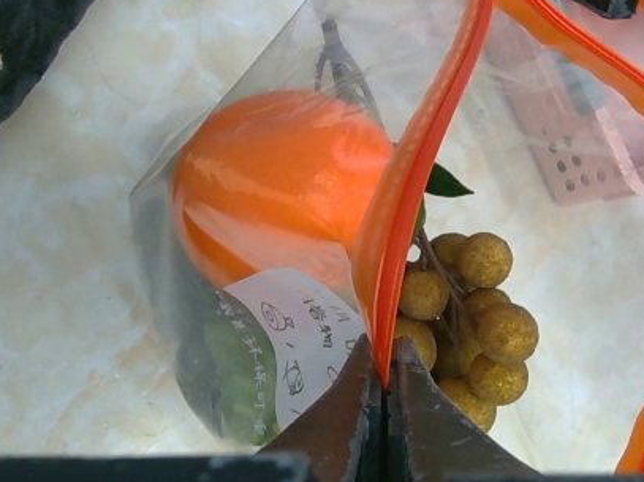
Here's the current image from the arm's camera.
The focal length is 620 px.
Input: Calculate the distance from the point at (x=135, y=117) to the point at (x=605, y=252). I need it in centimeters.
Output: 34.4 cm
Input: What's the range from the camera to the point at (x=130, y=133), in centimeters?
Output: 35.2 cm
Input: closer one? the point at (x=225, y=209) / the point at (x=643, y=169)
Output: The point at (x=225, y=209)
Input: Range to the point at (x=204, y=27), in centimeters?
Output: 37.5 cm
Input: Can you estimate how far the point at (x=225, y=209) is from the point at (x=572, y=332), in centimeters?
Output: 33.6 cm
